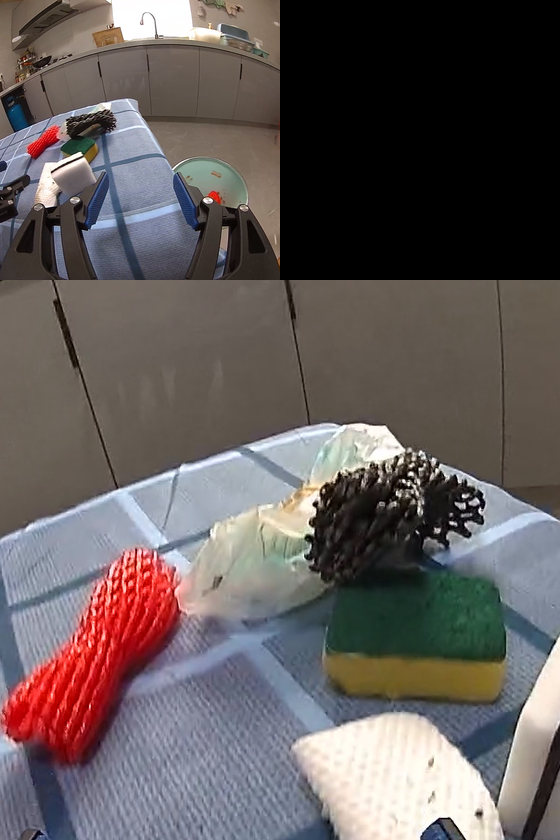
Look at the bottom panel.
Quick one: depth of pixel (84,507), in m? About 0.407 m
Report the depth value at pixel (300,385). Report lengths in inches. About 44.1 in
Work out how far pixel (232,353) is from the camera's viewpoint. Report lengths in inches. About 42.4 in
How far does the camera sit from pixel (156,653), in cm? About 25.9 cm
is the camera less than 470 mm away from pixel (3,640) Yes
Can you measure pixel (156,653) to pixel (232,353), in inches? About 36.8 in
